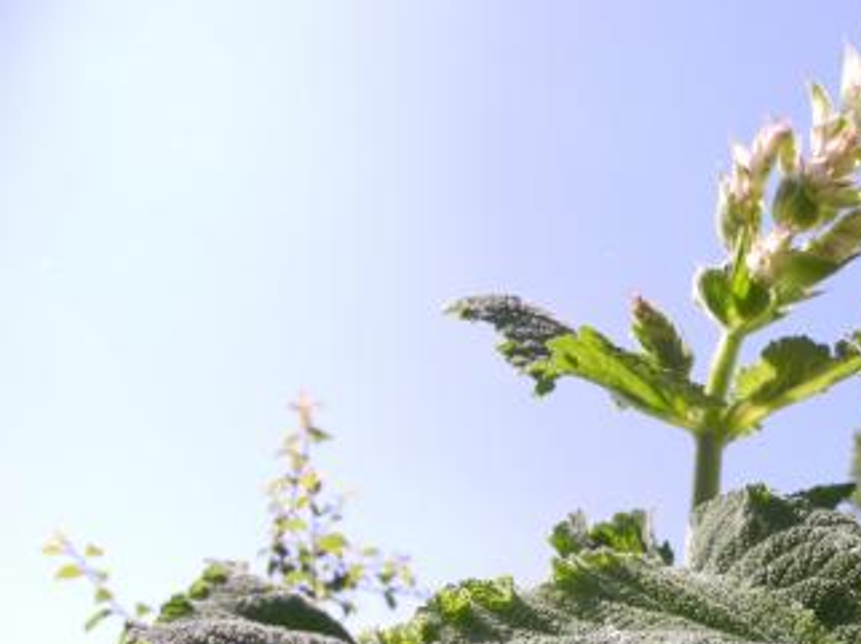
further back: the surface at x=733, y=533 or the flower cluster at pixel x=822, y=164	flower cluster at pixel x=822, y=164
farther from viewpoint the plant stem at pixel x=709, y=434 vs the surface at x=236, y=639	plant stem at pixel x=709, y=434
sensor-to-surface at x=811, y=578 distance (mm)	508
